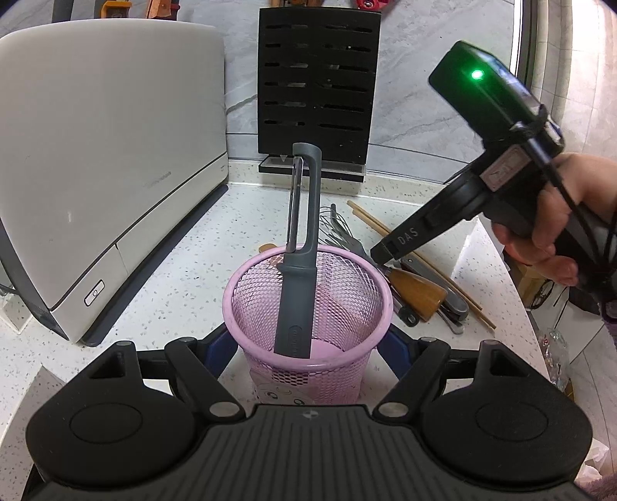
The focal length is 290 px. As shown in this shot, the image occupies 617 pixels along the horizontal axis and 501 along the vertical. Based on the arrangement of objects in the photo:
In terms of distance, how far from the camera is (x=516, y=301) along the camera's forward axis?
0.279m

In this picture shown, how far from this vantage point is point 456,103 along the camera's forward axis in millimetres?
114

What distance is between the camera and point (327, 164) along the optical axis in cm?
41.3

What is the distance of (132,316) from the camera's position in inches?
9.53

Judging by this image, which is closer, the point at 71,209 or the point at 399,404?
the point at 399,404

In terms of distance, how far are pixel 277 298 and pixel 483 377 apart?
125 millimetres

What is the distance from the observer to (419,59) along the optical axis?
1.060 feet

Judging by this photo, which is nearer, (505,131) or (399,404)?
(399,404)

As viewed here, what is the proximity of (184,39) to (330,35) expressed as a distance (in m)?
0.182

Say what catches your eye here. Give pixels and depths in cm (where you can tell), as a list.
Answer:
- pink mesh holder (350, 302)
- grey peeler (300, 251)
- black knife block (318, 85): 33.4 cm
- white appliance (96, 154): 18.1 cm

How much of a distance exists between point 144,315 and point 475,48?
32.4cm

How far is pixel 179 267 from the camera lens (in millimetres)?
305

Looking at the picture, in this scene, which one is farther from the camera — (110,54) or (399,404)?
(110,54)

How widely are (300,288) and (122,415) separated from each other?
10.5cm

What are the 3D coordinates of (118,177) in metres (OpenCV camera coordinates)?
(-0.177, -0.074, 0.216)

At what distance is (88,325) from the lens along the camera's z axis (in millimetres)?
201

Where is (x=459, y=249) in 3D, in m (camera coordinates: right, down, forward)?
(0.204, -0.011, 0.358)

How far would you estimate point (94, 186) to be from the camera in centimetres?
18.8
